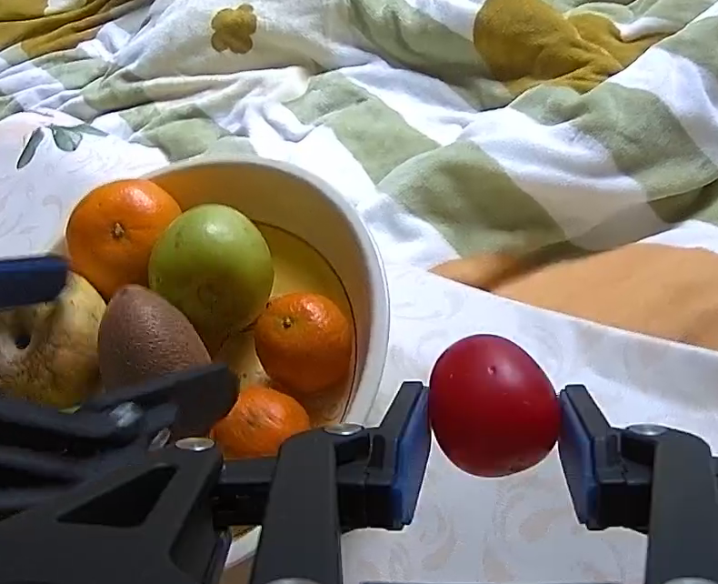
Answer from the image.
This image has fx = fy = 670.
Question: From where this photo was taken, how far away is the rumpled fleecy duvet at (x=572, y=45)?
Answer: 55.4 cm

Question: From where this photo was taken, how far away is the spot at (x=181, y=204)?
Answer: 32.4 cm

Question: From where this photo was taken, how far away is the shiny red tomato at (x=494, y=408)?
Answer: 13.4 cm

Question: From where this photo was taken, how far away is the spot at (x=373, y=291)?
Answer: 24.5 cm

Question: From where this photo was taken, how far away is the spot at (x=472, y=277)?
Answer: 45.6 cm

